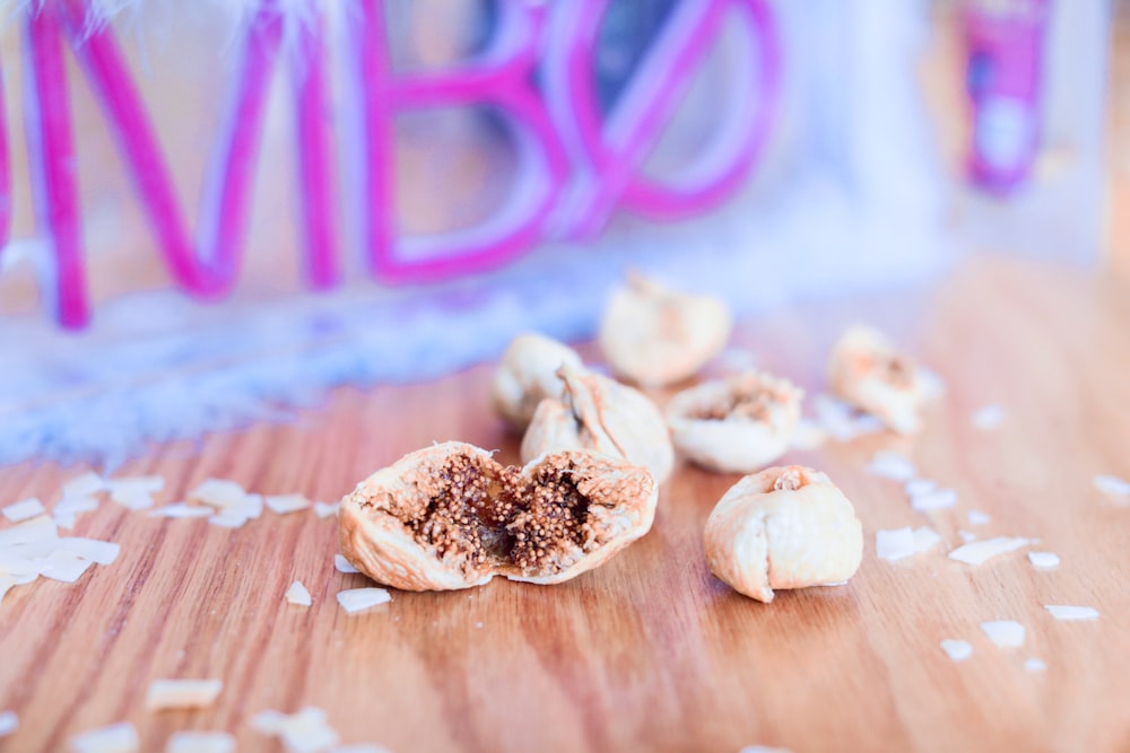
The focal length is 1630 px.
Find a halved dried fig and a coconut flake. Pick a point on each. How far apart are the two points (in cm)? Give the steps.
Halved dried fig: pixel (493, 516), depth ≈ 25.2 cm
Coconut flake: pixel (987, 549), depth ≈ 26.0 cm
Offset across the image ≈ 7.9 cm
Depth offset = 26.0 - 25.2 = 0.8 cm
Straight-line distance = sqrt(offset across the image^2 + depth offset^2) = sqrt(7.9^2 + 0.8^2) = 7.9 cm
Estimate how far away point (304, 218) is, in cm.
34.3
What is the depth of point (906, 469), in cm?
29.2
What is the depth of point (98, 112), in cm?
30.7
